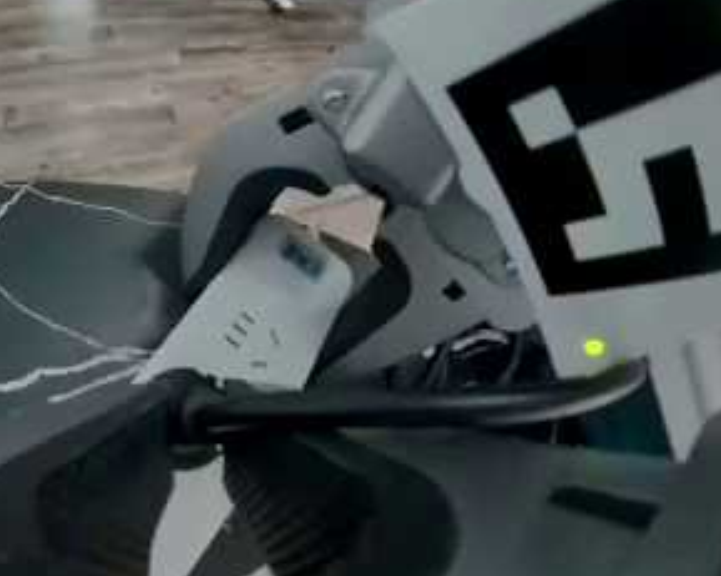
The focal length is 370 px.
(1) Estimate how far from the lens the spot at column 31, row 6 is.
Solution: The camera is 794 mm from the spot at column 31, row 6.
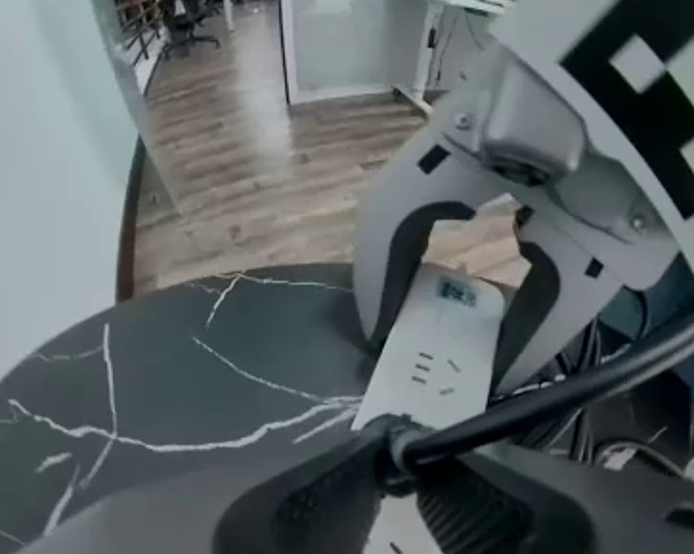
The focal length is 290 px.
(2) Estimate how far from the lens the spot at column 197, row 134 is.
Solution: The camera is 1608 mm from the spot at column 197, row 134.
